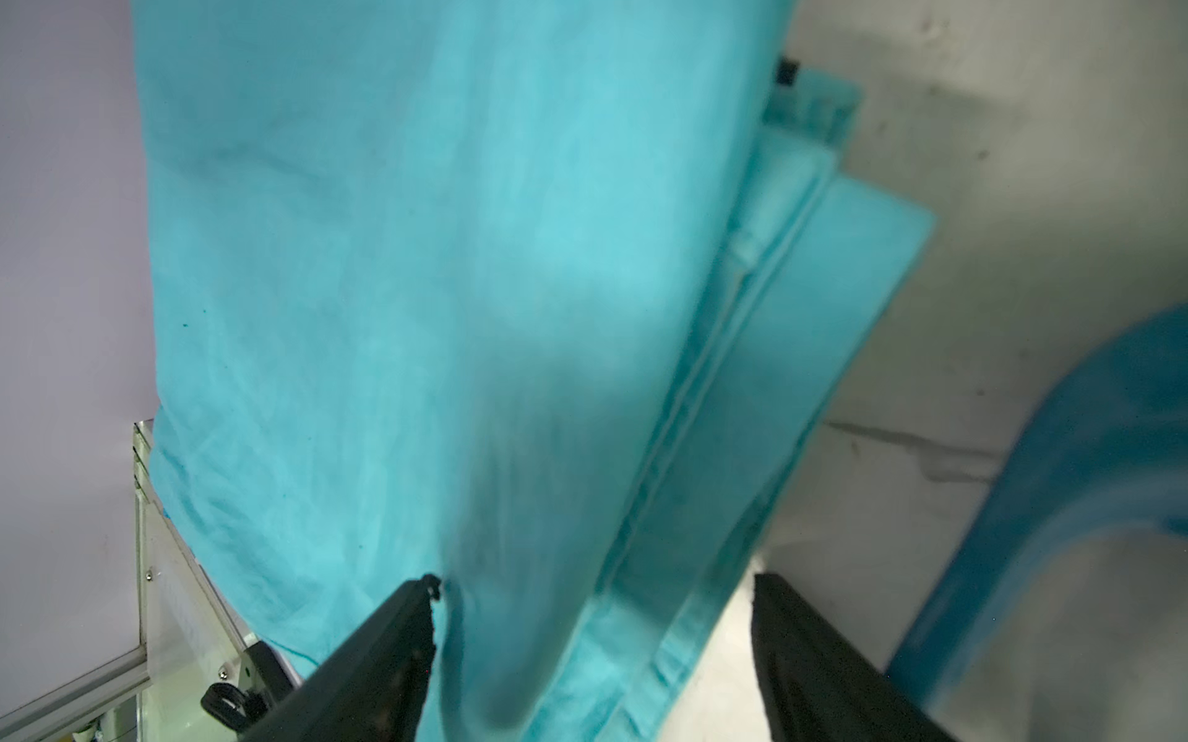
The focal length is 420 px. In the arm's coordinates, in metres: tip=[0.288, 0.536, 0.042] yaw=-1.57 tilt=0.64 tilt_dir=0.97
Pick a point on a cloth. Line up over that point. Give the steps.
Cloth: at (385, 359)
Going straight down, the gripper lands at: (590, 604)
Gap right in the picture ≈ -0.056 m
Gap up in the picture ≈ 0.050 m
Picture right, in the arm's axes = (cos(yaw), sin(yaw)) = (cos(-1.57), sin(-1.57)) = (0.001, -1.000)
Picture up, in the arm's axes = (-sin(yaw), cos(yaw)) = (1.000, 0.001)
Move = gap right · picture right + gap up · picture up = -0.056 · (0.001, -1.000) + 0.050 · (1.000, 0.001) = (0.050, 0.056) m
Target = tip + move = (0.288, 0.536) + (0.050, 0.056) = (0.338, 0.592) m
Distance to move = √(0.050² + 0.056²) = 0.075 m
Lined up already (within 0.02 m)? 0.075 ≥ 0.02, so no
